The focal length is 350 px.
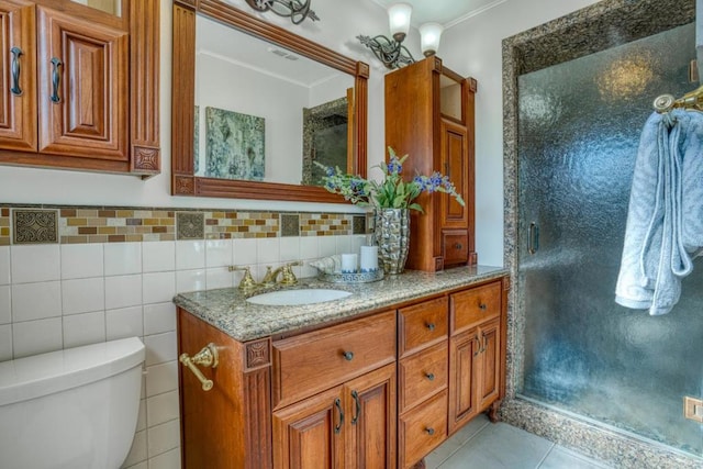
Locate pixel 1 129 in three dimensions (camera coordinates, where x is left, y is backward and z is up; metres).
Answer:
(0.85, -0.85, 0.26)

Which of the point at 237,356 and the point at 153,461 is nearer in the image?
the point at 237,356

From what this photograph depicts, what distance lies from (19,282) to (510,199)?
7.16ft

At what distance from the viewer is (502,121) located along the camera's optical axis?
2066mm

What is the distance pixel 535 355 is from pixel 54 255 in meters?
2.31

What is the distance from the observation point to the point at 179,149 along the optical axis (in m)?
1.32

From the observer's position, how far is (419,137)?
1942 mm

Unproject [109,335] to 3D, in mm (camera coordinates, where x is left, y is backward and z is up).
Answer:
(820, -1178, -342)

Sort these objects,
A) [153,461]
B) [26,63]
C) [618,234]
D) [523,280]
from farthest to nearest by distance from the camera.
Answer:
1. [523,280]
2. [618,234]
3. [153,461]
4. [26,63]

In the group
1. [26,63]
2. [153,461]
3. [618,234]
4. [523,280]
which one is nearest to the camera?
[26,63]

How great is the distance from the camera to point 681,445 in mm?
1582

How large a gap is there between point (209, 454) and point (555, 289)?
185 cm

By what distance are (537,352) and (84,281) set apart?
2.22m

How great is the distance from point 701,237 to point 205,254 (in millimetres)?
1686

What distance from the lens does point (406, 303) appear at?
136 centimetres

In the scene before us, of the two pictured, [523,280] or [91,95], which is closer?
[91,95]

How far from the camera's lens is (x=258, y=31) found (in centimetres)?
154

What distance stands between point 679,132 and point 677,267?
1.40 ft

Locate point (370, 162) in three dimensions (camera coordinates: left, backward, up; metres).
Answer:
(-0.11, -2.07, 0.43)

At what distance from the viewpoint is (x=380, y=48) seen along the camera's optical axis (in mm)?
2043

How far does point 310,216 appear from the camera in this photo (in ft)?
5.80

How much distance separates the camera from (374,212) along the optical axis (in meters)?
1.98

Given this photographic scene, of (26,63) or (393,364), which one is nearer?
(26,63)
